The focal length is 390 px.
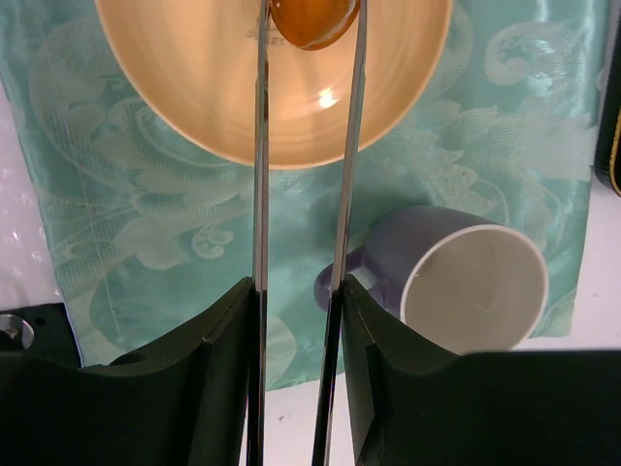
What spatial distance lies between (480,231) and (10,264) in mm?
286

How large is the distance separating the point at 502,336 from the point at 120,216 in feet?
0.787

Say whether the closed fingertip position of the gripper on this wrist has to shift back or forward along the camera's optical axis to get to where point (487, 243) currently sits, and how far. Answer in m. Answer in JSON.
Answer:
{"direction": "forward", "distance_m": 0.053}

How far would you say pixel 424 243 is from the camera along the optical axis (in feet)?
0.615

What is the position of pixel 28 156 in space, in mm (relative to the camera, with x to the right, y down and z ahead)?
(-170, -47, 227)

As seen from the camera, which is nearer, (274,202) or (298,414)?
(274,202)

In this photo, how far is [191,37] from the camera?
22.2cm

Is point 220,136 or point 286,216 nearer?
point 220,136

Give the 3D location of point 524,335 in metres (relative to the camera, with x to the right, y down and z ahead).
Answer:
(0.114, 0.053, 0.204)

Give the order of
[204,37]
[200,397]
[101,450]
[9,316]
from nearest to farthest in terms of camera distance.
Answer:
[101,450] → [200,397] → [204,37] → [9,316]

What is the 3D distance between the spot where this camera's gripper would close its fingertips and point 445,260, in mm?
117

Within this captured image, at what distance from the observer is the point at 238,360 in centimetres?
10.9

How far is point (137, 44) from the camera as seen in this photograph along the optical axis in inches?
8.32

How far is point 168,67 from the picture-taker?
220mm

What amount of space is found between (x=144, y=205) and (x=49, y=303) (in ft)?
0.324

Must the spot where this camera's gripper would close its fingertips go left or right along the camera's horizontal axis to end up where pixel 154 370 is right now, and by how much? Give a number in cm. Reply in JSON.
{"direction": "left", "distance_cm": 2.0}

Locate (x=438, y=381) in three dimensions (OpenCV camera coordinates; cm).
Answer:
(1.4, 1.6, 4.2)

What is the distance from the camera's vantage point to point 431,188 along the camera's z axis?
27.9 cm

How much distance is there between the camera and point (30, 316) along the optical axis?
0.853 feet

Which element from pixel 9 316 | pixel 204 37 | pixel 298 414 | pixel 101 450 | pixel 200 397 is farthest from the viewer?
pixel 298 414

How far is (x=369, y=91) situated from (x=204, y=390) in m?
0.215

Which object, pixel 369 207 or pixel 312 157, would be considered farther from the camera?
pixel 369 207

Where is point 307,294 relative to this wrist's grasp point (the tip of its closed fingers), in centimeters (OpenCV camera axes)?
(0.1, 2.4, 13.2)

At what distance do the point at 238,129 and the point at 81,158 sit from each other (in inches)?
3.83

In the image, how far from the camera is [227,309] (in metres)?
0.109

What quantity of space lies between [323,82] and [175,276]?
0.531 ft

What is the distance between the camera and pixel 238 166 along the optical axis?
251 mm
